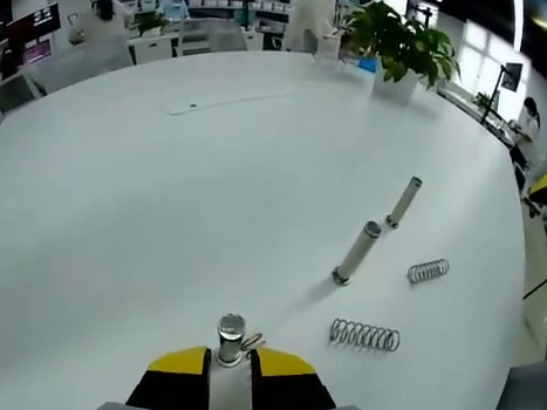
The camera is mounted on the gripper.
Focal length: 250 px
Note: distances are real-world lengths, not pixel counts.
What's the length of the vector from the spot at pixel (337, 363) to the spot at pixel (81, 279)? About 20.0 cm
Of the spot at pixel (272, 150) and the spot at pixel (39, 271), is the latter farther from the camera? No
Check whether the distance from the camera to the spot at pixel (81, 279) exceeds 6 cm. Yes
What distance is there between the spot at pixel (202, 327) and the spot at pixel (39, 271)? About 15.8 cm
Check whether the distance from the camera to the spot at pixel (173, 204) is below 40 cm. Yes
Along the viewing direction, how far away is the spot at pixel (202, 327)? About 14.0 cm
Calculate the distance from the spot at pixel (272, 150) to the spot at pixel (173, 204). About 14.5 cm
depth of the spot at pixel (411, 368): About 13.5 cm
